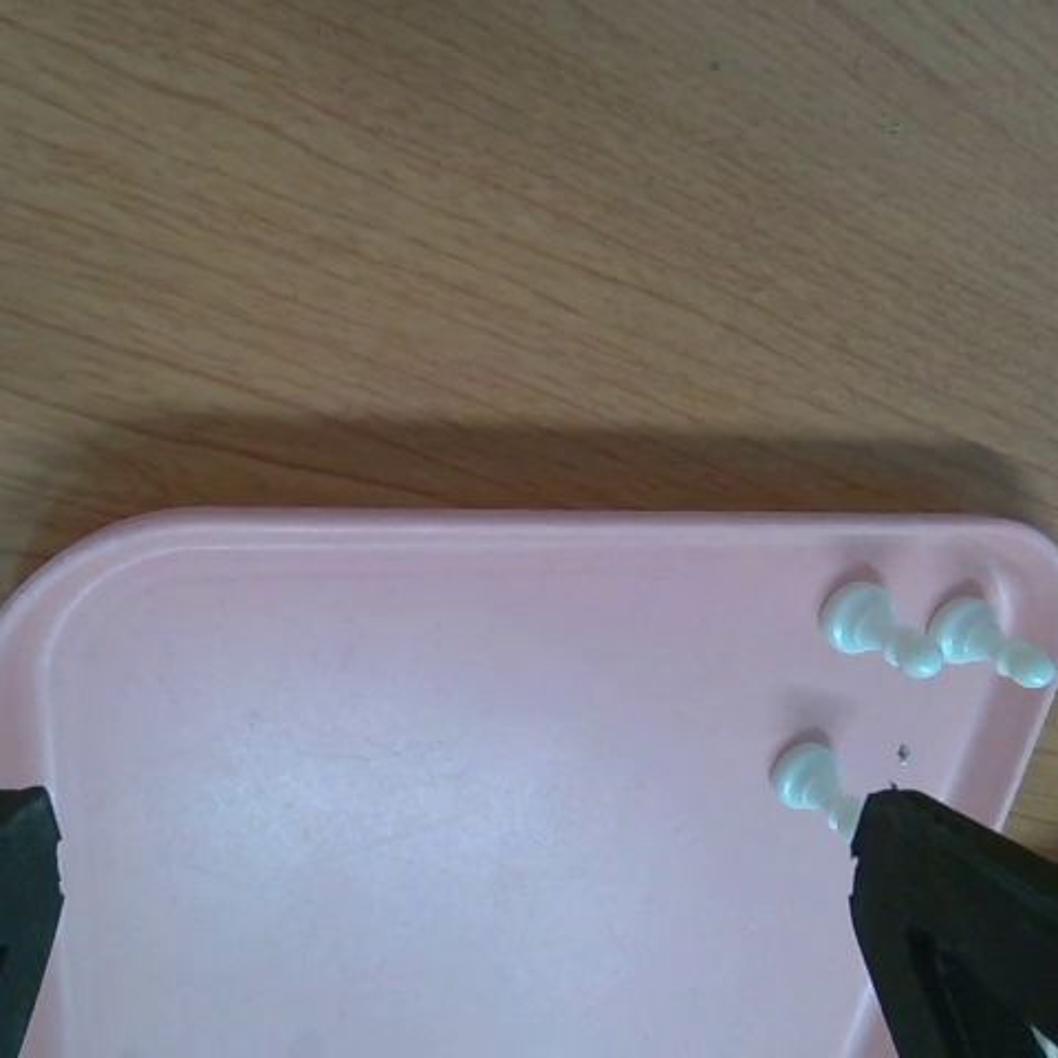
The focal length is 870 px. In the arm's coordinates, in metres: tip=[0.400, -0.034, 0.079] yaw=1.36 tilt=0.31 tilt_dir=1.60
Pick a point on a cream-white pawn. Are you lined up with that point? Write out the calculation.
Cream-white pawn: pixel (807, 770)
Where the gripper would land: (350, 607)
Error right in the picture ≈ 0.100 m
Error up in the picture ≈ -0.052 m
Picture right, in the arm's axes = (cos(yaw), sin(yaw)) = (cos(1.36), sin(1.36)) = (0.209, 0.978)
Picture up, in the arm's axes = (-sin(yaw), cos(yaw)) = (-0.978, 0.209)
Move = error right · picture right + error up · picture up = 0.100 · (0.209, 0.978) + (-0.052) · (-0.978, 0.209) = (0.072, 0.087) m
Goal = tip + move = (0.400, -0.034) + (0.072, 0.087) = (0.472, 0.053) m
Length of the move = √(0.072² + 0.087²) = 0.113 m
Lined up (within 0.02 m)? 0.113 ≥ 0.02, so no
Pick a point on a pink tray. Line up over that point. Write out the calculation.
Pink tray: pixel (406, 783)
Where the gripper would land: (350, 607)
Error right in the picture ≈ 0.009 m
Error up in the picture ≈ -0.039 m
Picture right, in the arm's axes = (cos(yaw), sin(yaw)) = (cos(1.36), sin(1.36)) = (0.209, 0.978)
Picture up, in the arm's axes = (-sin(yaw), cos(yaw)) = (-0.978, 0.209)
Move = error right · picture right + error up · picture up = 0.009 · (0.209, 0.978) + (-0.039) · (-0.978, 0.209) = (0.040, 0.001) m
Goal = tip + move = (0.400, -0.034) + (0.040, 0.001) = (0.440, -0.033) m
Length of the move = √(0.040² + 0.001²) = 0.040 m
Lined up before moving (within 0.02 m)? 0.040 ≥ 0.02, so no
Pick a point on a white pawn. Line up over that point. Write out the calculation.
White pawn: pixel (858, 616)
Where the gripper would land: (350, 607)
Error right in the picture ≈ 0.105 m
Error up in the picture ≈ -0.014 m
Picture right, in the arm's axes = (cos(yaw), sin(yaw)) = (cos(1.36), sin(1.36)) = (0.209, 0.978)
Picture up, in the arm's axes = (-sin(yaw), cos(yaw)) = (-0.978, 0.209)
Move = error right · picture right + error up · picture up = 0.105 · (0.209, 0.978) + (-0.014) · (-0.978, 0.209) = (0.036, 0.100) m
Goal = tip + move = (0.400, -0.034) + (0.036, 0.100) = (0.436, 0.066) m
Length of the move = √(0.036² + 0.100²) = 0.106 m
Lined up before moving (within 0.02 m)? 0.106 ≥ 0.02, so no
